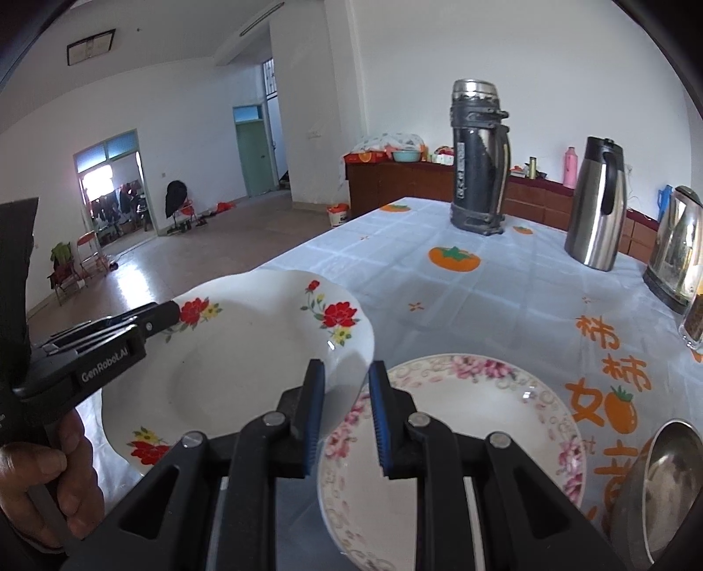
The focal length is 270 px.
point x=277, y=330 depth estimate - 18.6 centimetres
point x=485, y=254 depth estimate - 41.7 centimetres
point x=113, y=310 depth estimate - 208.3 centimetres
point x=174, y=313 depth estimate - 17.8 centimetres
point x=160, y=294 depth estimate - 221.7 centimetres
